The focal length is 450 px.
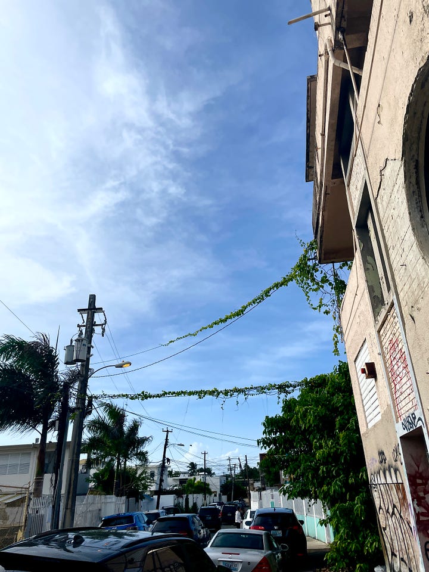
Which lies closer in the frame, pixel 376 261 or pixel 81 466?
pixel 376 261

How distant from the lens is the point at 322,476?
1052 cm

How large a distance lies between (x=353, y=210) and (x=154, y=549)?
531 cm

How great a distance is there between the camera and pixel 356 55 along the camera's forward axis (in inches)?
246

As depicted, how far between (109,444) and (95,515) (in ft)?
27.2

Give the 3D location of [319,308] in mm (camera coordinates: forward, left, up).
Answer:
(10977, -2593, -551)

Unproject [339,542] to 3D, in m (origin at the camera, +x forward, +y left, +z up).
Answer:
(9.33, -2.62, -5.37)

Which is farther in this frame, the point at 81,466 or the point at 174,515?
the point at 81,466

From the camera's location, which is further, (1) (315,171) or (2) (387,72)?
(1) (315,171)

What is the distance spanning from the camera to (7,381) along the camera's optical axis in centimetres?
2133

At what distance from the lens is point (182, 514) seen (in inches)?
563

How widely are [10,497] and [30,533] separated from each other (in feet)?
4.73

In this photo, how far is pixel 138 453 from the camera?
37438 millimetres

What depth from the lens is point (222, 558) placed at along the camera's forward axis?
8.12 m

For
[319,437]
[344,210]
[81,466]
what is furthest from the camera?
[81,466]

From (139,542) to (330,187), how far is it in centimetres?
651

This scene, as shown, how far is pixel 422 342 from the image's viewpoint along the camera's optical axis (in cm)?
418

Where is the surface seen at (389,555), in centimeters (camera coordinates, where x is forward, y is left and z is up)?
(699, -276, -423)

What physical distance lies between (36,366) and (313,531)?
14840 mm

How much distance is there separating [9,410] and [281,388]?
14.6 m

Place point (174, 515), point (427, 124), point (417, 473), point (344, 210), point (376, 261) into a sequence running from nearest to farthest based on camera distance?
point (427, 124)
point (417, 473)
point (376, 261)
point (344, 210)
point (174, 515)

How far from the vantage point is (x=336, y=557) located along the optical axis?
962 centimetres

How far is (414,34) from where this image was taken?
377 centimetres
